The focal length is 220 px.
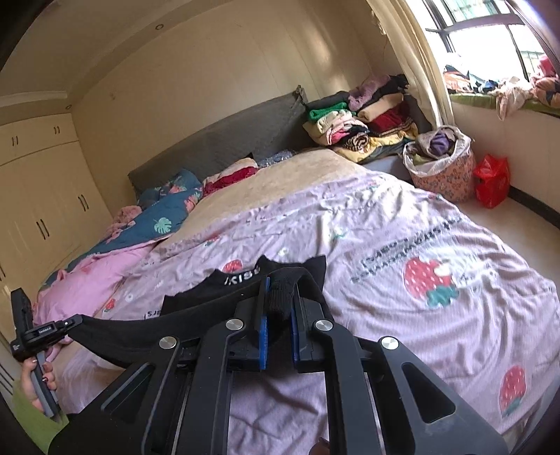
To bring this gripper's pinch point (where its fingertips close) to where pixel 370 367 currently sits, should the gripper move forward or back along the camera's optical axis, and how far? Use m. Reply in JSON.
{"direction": "back", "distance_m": 0.069}

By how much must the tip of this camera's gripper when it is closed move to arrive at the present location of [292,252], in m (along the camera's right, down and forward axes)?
(0.033, 0.019, 0.377)

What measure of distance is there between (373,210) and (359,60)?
240.0cm

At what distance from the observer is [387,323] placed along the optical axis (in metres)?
0.245

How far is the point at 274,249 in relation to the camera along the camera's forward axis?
55.2cm

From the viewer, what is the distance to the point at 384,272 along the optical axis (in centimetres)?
33.2

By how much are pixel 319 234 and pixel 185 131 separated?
87.69 inches

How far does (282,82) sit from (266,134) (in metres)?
0.686

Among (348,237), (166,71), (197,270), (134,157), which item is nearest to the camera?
(348,237)

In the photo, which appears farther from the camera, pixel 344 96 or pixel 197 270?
pixel 344 96

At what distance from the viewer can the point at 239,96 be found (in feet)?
6.454

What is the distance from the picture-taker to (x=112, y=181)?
219.7 cm

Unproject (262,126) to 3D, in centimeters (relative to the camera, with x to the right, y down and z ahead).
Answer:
(-15.4, -100.2, 192.3)

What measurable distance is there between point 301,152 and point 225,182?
716mm

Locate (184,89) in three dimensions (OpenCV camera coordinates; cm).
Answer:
(-105.7, -157.7, 187.5)

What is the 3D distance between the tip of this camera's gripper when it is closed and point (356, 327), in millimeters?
192

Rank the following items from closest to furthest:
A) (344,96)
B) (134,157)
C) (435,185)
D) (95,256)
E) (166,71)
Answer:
(95,256)
(435,185)
(344,96)
(166,71)
(134,157)

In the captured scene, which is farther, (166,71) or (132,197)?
(132,197)

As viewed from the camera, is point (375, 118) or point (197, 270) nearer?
point (197, 270)

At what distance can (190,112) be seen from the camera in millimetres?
1996

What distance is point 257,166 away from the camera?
1.881 meters

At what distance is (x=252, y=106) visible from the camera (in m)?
2.004

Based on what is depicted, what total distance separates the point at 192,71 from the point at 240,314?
266.3 cm

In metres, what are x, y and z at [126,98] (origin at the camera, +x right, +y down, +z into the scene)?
(-1.891, -1.637, 1.806)

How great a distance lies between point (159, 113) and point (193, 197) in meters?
1.422

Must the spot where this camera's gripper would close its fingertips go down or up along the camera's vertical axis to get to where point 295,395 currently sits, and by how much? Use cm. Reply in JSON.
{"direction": "down", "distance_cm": 16.2}

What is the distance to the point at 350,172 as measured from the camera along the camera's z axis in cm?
88.0
